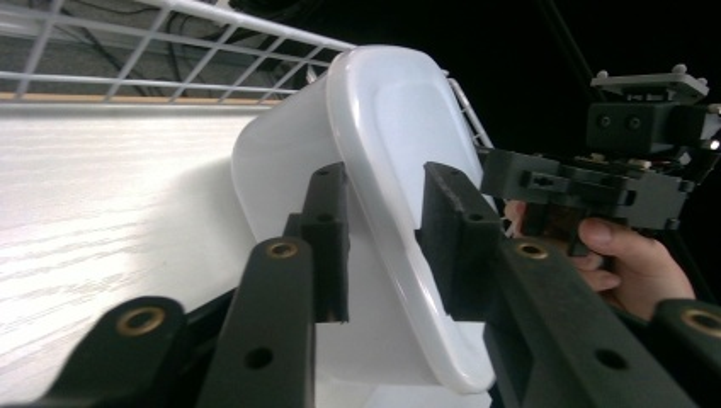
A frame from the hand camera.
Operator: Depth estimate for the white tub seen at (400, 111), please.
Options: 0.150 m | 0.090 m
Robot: 0.150 m
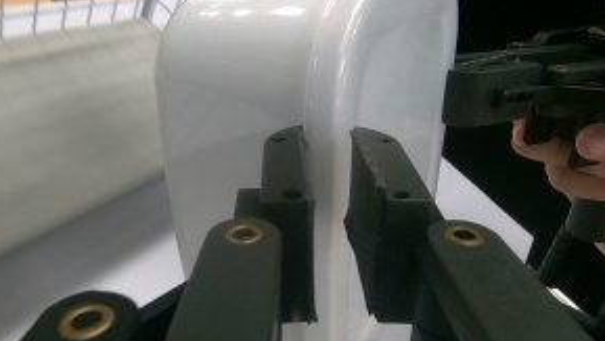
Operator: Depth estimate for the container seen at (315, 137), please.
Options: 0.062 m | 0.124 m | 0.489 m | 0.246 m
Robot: 0.124 m
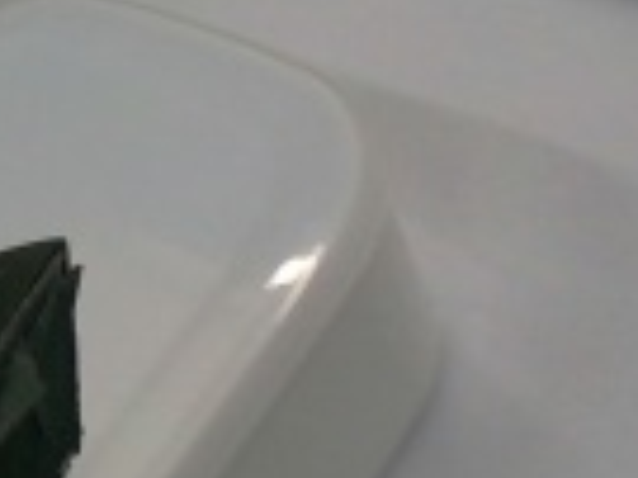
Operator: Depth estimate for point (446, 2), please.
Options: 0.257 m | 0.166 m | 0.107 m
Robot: 0.257 m
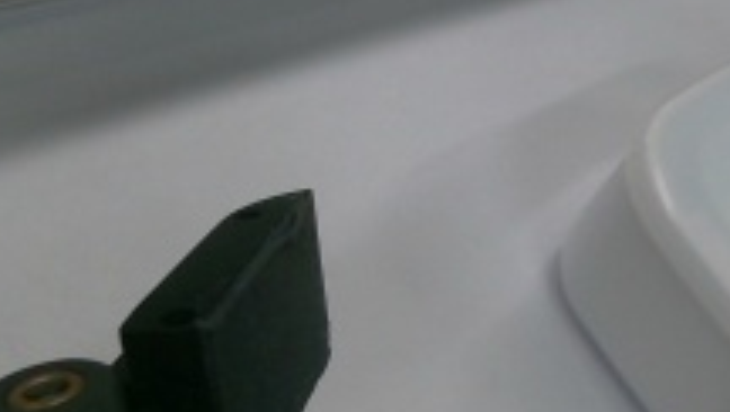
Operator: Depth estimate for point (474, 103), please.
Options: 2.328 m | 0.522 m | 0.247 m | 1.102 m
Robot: 0.247 m
